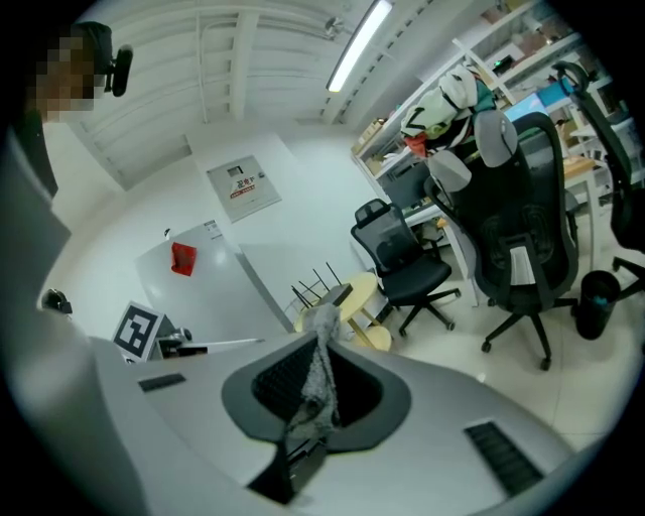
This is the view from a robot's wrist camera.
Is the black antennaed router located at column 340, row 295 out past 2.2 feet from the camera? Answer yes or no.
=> yes
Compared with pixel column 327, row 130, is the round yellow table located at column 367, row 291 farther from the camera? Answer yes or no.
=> no
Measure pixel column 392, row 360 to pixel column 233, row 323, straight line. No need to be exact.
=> 3 feet
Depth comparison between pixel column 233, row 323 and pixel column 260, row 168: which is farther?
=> pixel column 260, row 168
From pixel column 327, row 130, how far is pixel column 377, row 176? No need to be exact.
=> 4 feet
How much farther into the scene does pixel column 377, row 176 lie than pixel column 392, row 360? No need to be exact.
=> 7 feet
